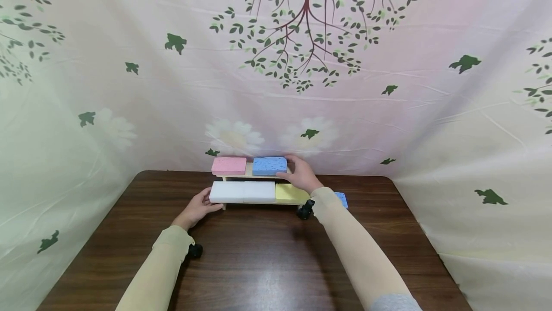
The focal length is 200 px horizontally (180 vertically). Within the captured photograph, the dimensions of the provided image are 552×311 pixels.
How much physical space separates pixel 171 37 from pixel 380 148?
68.3cm

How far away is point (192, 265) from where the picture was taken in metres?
0.520

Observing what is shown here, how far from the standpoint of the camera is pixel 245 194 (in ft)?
2.026

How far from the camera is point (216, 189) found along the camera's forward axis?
614mm

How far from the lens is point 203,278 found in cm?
49.5

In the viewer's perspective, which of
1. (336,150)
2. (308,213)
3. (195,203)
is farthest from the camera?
(336,150)

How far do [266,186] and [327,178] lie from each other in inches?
11.96

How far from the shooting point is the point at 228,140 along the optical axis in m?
0.631

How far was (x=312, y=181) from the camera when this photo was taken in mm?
537

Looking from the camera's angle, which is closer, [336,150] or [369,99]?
[369,99]

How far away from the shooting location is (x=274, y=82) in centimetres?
45.0

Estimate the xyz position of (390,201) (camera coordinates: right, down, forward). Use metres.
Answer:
(0.421, 0.185, 0.715)

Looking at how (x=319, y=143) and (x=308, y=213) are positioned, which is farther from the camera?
(x=319, y=143)

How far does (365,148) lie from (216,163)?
0.506 metres

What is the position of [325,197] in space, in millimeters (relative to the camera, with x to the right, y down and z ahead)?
(123, 110, 467)

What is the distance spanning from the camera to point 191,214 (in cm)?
55.0

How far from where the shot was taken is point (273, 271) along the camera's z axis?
0.516 m

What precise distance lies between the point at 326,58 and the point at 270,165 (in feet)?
1.145

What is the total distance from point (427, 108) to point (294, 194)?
17.81 inches

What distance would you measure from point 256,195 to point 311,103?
342 mm

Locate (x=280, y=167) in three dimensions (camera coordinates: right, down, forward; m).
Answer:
(0.023, 0.042, 0.613)

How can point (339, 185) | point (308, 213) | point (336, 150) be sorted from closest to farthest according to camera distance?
point (308, 213) < point (336, 150) < point (339, 185)

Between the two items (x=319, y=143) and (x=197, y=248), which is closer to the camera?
(x=197, y=248)
